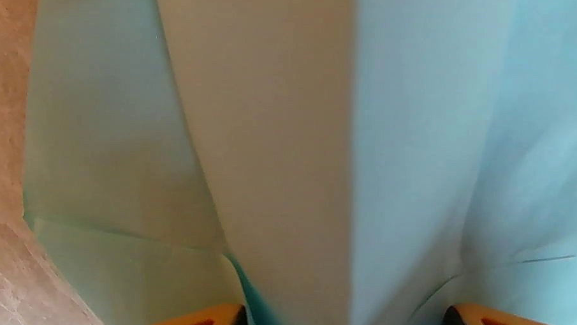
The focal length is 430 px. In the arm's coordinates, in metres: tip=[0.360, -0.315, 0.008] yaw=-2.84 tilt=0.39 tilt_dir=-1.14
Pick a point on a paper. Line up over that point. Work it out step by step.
Paper: pixel (570, 37)
Where the gripper would land: (313, 302)
Offset right in the picture ≈ 0.056 m
Offset up in the picture ≈ 0.061 m
Picture right, in the arm's axes = (cos(yaw), sin(yaw)) = (cos(-2.84), sin(-2.84)) = (-0.955, -0.297)
Picture up, in the arm's axes = (-sin(yaw), cos(yaw)) = (0.297, -0.955)
Move = offset right * picture right + offset up * picture up = 0.056 * (-0.955, -0.297) + 0.061 * (0.297, -0.955) = (-0.035, -0.075) m
Target = tip + move = (0.360, -0.315) + (-0.035, -0.075) = (0.325, -0.390) m
Length of the move = sqrt((-0.035)^2 + (-0.075)^2) = 0.083 m
Lined up before moving (within 0.02 m)? 0.083 >= 0.02, so no
